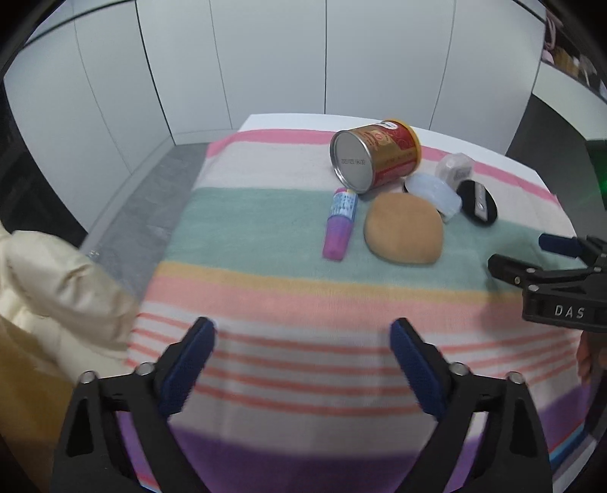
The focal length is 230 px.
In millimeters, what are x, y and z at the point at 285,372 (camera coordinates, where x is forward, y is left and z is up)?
(117, 9, -64)

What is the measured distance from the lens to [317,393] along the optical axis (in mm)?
110

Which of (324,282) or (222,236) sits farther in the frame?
(222,236)

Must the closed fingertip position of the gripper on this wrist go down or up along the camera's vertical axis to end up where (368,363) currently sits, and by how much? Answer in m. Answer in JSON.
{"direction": "down", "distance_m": 0.026}

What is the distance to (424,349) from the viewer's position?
7.9cm

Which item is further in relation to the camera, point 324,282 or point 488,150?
point 488,150

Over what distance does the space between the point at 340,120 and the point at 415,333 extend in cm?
28.5

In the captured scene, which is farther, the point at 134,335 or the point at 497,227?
the point at 497,227

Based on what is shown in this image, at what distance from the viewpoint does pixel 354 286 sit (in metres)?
0.144

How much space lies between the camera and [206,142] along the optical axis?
110.7 cm

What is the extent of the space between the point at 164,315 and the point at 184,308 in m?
0.016

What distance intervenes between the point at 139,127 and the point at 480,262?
4.413ft

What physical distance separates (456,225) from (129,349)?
0.277 m

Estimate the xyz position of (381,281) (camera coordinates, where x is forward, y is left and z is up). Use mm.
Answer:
(145, -52, -16)

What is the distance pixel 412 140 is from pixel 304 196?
106mm

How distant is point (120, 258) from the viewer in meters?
0.716

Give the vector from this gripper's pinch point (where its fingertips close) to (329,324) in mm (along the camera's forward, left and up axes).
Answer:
(1, -16, -5)

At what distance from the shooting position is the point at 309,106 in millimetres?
857

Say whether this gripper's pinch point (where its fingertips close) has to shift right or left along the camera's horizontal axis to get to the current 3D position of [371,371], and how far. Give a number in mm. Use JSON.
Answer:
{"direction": "right", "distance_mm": 39}

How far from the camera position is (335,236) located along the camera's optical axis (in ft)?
0.497

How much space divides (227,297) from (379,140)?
15.6 centimetres

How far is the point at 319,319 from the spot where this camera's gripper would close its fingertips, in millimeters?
11

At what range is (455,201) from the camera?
0.559 feet

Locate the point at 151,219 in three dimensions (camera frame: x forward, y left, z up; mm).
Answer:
(814, 624, 154)

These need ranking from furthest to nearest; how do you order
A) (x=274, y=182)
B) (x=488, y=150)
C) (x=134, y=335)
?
(x=488, y=150) → (x=274, y=182) → (x=134, y=335)

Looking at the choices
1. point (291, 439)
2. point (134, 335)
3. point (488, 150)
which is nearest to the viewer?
point (291, 439)

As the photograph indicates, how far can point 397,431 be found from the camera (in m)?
0.094
